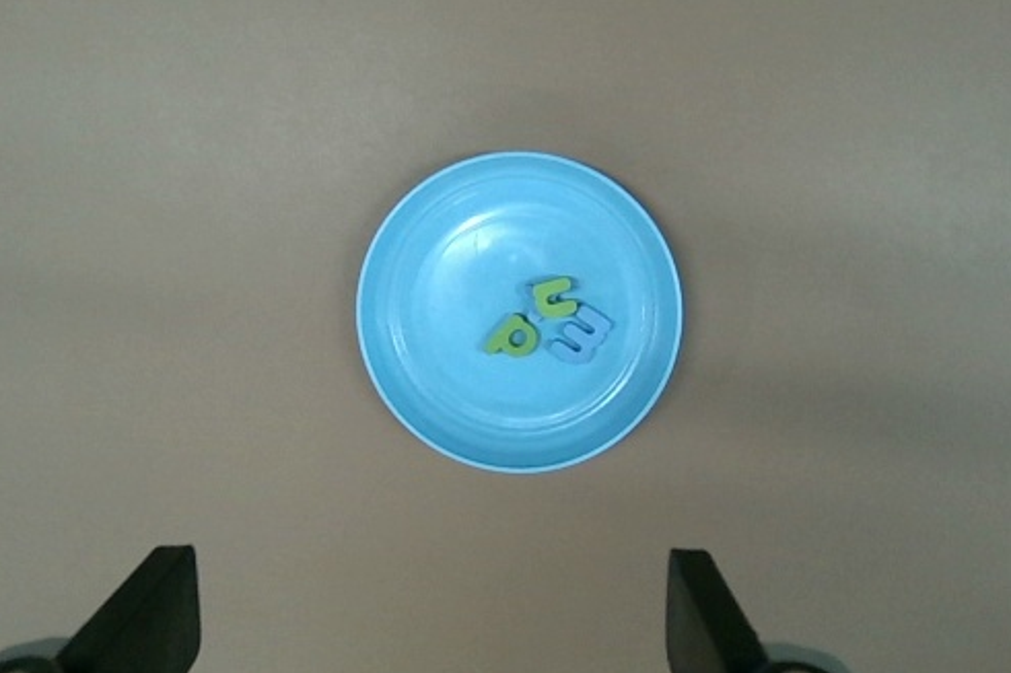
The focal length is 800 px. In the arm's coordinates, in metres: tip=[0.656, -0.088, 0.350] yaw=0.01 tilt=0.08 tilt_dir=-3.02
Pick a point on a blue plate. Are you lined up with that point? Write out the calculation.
Blue plate: at (519, 295)
Where the gripper would land: (511, 337)
Error right in the image ≈ 0.005 m
Error up in the image ≈ 0.027 m
Image right, in the arm's axes = (cos(yaw), sin(yaw)) = (cos(0.01), sin(0.01)) = (1.000, 0.010)
Image up, in the arm's axes = (-sin(yaw), cos(yaw)) = (-0.010, 1.000)
Move = error right × image right + error up × image up = 0.005 × (1.000, 0.010) + 0.027 × (-0.010, 1.000) = (0.005, 0.027) m
Goal = tip + move = (0.656, -0.088) + (0.005, 0.027) = (0.661, -0.061) m
Distance to move = √(0.005² + 0.027²) = 0.027 m
Lined up (within 0.02 m)? 0.027 ≥ 0.02, so no
